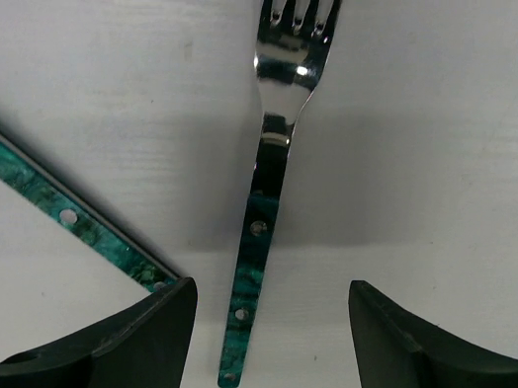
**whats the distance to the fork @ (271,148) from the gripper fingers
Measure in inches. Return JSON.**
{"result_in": 2.0}

